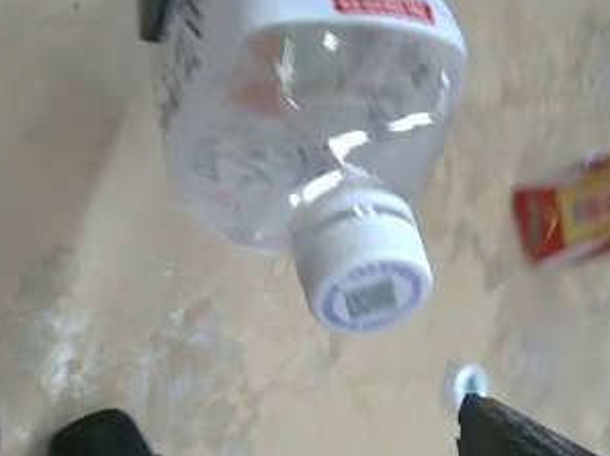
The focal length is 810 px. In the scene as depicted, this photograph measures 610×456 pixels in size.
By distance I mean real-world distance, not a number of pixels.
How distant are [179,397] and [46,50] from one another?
18.6 cm

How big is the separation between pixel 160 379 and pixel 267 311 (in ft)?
0.251

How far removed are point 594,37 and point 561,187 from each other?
0.204 m

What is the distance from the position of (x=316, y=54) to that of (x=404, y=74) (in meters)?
0.024

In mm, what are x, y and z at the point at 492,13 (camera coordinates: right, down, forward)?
(136, -156, 627)

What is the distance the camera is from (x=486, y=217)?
575mm

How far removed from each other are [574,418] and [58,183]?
406 mm

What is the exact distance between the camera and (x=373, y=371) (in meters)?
0.483

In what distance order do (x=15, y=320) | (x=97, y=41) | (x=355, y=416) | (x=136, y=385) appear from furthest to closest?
1. (x=355, y=416)
2. (x=97, y=41)
3. (x=136, y=385)
4. (x=15, y=320)

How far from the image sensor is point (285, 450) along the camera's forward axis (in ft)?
1.420

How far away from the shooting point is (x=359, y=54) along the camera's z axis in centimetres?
20.6

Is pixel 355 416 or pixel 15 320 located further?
pixel 355 416

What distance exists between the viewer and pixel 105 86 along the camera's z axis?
0.417 meters

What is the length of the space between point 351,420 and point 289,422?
0.144 feet

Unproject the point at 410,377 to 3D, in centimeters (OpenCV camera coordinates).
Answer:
(6.5, 9.3, 50.0)

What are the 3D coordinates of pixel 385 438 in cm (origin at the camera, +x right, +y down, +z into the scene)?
(4.8, 12.6, 47.8)

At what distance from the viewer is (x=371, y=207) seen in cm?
19.1

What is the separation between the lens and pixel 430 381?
510 millimetres

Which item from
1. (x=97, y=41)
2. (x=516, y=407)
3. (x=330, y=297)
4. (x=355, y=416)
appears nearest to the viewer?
(x=330, y=297)

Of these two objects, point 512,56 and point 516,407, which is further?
point 512,56

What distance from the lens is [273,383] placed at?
438 mm

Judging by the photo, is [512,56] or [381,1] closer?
[381,1]

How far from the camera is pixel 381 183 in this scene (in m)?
0.203
